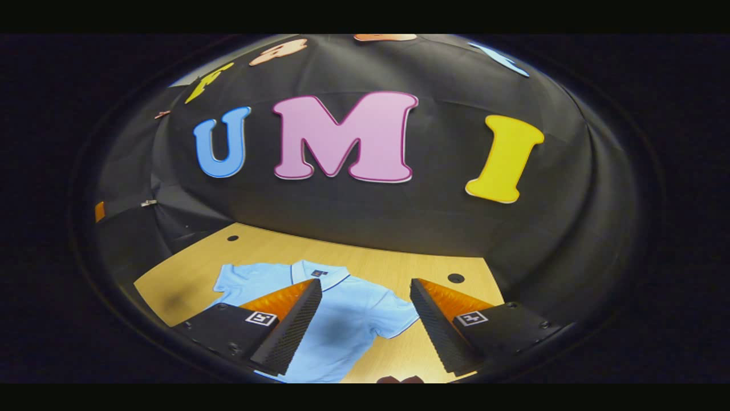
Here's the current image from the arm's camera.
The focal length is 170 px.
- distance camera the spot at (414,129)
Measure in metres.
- 0.333 metres
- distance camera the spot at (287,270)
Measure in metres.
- 0.476 metres
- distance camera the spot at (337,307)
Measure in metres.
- 0.376 metres
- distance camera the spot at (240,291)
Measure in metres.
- 0.339 metres
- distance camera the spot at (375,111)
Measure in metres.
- 0.316 metres
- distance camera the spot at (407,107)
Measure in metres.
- 0.296 metres
